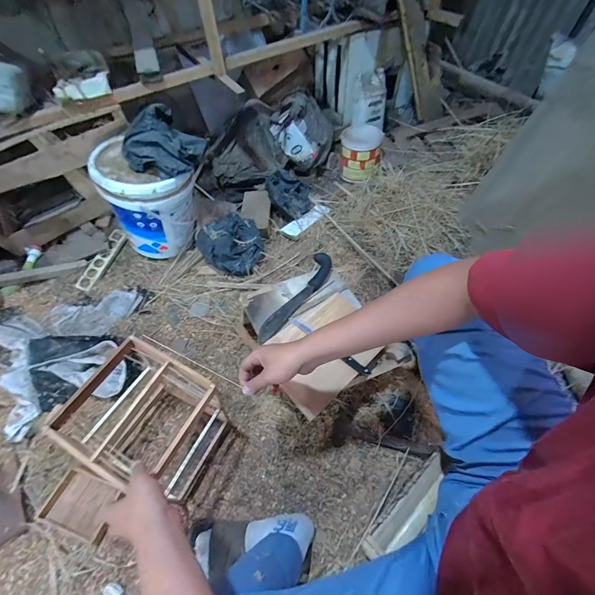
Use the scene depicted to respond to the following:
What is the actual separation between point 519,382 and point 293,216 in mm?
1001

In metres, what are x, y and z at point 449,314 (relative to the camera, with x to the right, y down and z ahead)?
(0.200, 0.022, 0.399)

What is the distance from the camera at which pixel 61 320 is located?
3.229 ft

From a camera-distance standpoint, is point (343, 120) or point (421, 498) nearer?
point (421, 498)

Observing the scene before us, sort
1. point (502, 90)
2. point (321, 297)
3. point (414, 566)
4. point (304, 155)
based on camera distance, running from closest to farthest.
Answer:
point (414, 566)
point (321, 297)
point (304, 155)
point (502, 90)

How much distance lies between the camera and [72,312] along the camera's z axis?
3.303ft

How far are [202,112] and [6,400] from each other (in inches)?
56.84

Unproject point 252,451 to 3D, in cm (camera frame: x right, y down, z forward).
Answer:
(-12.2, 41.7, 82.0)

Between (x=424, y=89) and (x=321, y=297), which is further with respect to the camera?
(x=424, y=89)

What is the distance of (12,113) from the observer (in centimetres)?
86.5

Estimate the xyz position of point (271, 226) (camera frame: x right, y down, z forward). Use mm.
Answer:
(-110, -296, 1256)

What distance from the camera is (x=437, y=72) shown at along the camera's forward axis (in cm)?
151.6

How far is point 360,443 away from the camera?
791 millimetres

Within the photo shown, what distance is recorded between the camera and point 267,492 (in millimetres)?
778

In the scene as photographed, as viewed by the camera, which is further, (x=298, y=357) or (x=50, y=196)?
(x=50, y=196)

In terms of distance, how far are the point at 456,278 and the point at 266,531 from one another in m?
0.61

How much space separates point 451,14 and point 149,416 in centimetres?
203.6

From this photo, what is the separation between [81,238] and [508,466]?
1.44 metres

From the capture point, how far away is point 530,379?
411 millimetres

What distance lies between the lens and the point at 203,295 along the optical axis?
1.04 m

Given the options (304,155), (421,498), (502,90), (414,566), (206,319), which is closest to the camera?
(414,566)

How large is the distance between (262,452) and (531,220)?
1.26m

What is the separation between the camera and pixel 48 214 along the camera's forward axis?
3.714 ft
